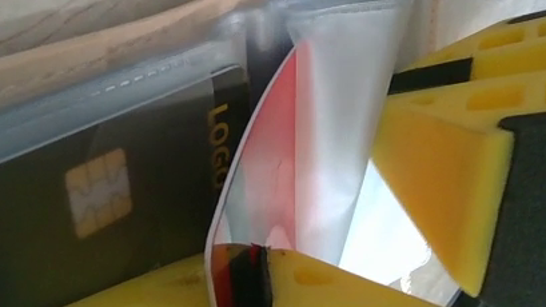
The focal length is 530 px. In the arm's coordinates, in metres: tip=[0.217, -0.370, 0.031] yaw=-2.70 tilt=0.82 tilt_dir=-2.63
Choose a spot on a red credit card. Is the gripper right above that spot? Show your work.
Red credit card: pixel (271, 158)
Going straight down, the gripper lands at: (205, 248)
Error right in the image ≈ 0.013 m
Error up in the image ≈ 0.017 m
Image right, in the arm's axes = (cos(yaw), sin(yaw)) = (cos(-2.70), sin(-2.70)) = (-0.904, -0.427)
Image up, in the arm's axes = (-sin(yaw), cos(yaw)) = (0.427, -0.904)
Move = error right * image right + error up * image up = 0.013 * (-0.904, -0.427) + 0.017 * (0.427, -0.904) = (-0.004, -0.021) m
New position = tip + move = (0.217, -0.370) + (-0.004, -0.021) = (0.213, -0.391) m
Distance to move = sqrt((-0.004)^2 + (-0.021)^2) = 0.021 m
Lined up (within 0.02 m)? 0.021 >= 0.02, so no
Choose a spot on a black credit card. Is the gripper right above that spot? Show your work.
Black credit card: pixel (64, 218)
Going straight down, the gripper lands at: (205, 248)
Error right in the image ≈ -0.026 m
Error up in the image ≈ 0.021 m
Image right, in the arm's axes = (cos(yaw), sin(yaw)) = (cos(-2.70), sin(-2.70)) = (-0.904, -0.427)
Image up, in the arm's axes = (-sin(yaw), cos(yaw)) = (0.427, -0.904)
Move = error right * image right + error up * image up = -0.026 * (-0.904, -0.427) + 0.021 * (0.427, -0.904) = (0.032, -0.008) m
New position = tip + move = (0.217, -0.370) + (0.032, -0.008) = (0.249, -0.378) m
Distance to move = sqrt(0.032^2 + (-0.008)^2) = 0.033 m
Lined up (within 0.02 m)? 0.033 >= 0.02, so no
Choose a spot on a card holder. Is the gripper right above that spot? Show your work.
Card holder: pixel (150, 40)
Going straight down, the gripper lands at: (205, 248)
Error right in the image ≈ -0.007 m
Error up in the image ≈ 0.043 m
Image right, in the arm's axes = (cos(yaw), sin(yaw)) = (cos(-2.70), sin(-2.70)) = (-0.904, -0.427)
Image up, in the arm's axes = (-sin(yaw), cos(yaw)) = (0.427, -0.904)
Move = error right * image right + error up * image up = -0.007 * (-0.904, -0.427) + 0.043 * (0.427, -0.904) = (0.025, -0.036) m
New position = tip + move = (0.217, -0.370) + (0.025, -0.036) = (0.242, -0.406) m
Distance to move = sqrt(0.025^2 + (-0.036)^2) = 0.044 m
Lined up (within 0.02 m)? 0.044 >= 0.02, so no
